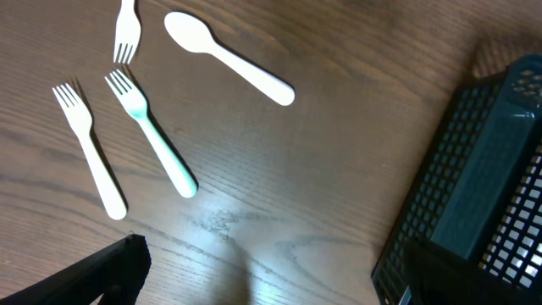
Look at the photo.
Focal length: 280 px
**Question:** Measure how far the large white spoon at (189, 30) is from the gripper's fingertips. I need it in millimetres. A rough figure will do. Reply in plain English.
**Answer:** 278 mm.

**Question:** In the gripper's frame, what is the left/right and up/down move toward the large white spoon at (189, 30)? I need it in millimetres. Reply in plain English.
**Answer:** It's 91 mm left and 61 mm up.

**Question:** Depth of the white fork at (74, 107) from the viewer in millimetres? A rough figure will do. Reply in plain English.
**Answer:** 308 mm from the camera.

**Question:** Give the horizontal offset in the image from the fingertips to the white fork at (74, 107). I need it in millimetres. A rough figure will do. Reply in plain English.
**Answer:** Best guess: 225 mm left.

